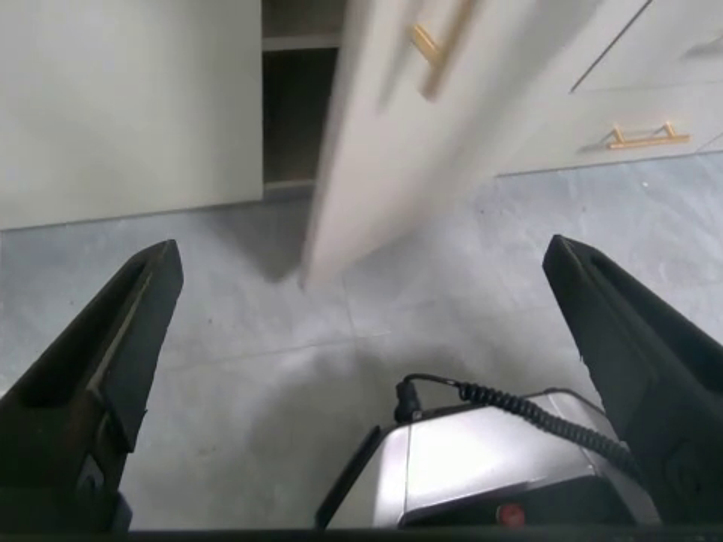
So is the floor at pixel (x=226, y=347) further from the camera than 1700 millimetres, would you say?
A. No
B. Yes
A

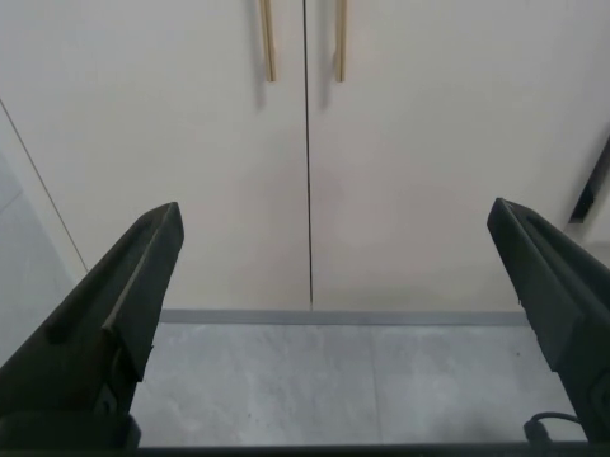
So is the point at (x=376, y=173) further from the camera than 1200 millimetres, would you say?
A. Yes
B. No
B

